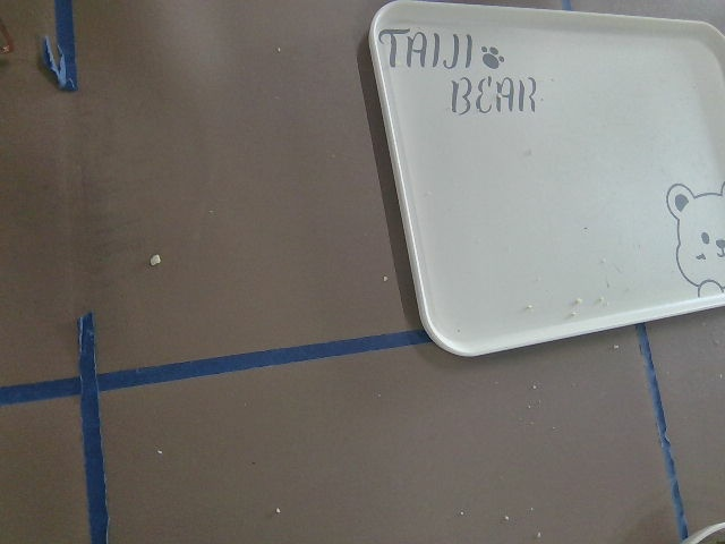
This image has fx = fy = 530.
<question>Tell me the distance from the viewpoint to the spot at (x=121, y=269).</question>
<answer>Depth: 12.1 in.</answer>
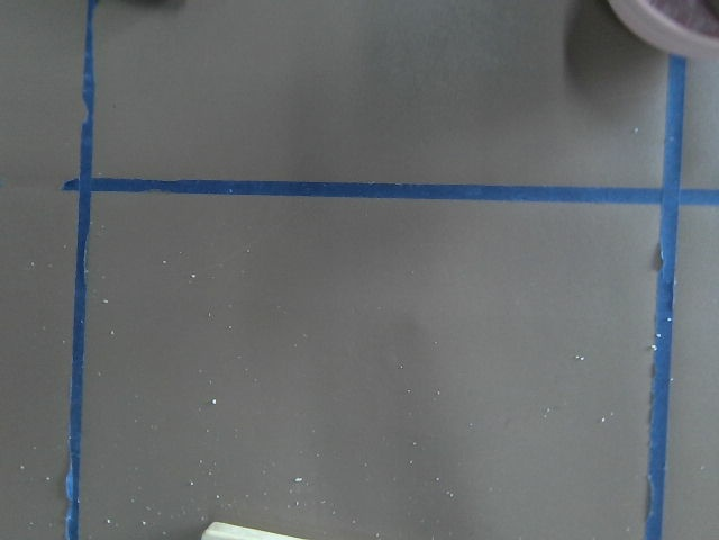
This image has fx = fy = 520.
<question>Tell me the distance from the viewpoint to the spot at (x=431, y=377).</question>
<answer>Depth: 13.7 in.</answer>
